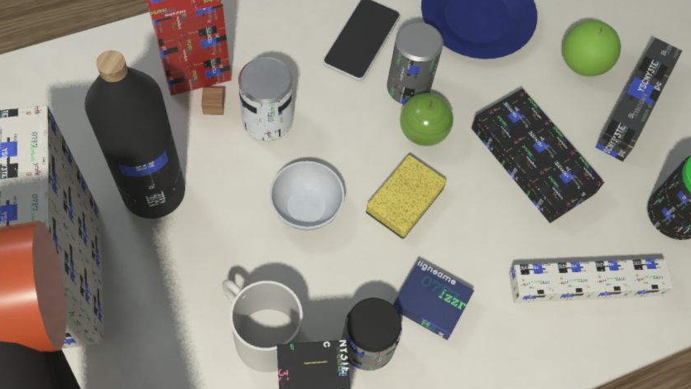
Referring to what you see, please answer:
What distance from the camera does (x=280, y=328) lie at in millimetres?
1083

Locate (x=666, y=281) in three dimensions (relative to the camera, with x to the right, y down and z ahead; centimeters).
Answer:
(42.6, 11.6, 111.2)

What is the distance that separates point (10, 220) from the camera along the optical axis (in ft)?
2.746

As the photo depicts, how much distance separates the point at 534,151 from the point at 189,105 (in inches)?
19.78

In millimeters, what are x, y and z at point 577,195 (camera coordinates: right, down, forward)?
(319, 2, 1155)

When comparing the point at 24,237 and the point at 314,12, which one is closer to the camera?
the point at 24,237

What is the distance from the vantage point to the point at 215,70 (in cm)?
121.1

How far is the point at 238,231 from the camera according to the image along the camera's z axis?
1.143 metres

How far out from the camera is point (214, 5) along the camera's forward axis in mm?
1084

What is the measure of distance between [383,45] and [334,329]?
45.6cm

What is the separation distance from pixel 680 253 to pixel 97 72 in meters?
0.880

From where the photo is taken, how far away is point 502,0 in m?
1.338

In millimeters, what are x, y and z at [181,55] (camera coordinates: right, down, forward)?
(-226, -191, 1152)

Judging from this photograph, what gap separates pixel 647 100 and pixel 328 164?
475 mm

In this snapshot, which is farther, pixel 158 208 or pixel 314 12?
pixel 314 12

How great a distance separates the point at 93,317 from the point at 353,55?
0.545 m

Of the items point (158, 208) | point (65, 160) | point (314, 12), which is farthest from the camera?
point (314, 12)

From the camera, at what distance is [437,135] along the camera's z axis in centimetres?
117.1

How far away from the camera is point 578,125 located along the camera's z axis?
1.250m

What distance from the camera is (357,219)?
1.162 meters

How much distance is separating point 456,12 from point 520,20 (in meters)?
0.102

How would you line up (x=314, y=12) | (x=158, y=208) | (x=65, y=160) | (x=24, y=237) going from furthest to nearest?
(x=314, y=12) > (x=158, y=208) > (x=65, y=160) > (x=24, y=237)
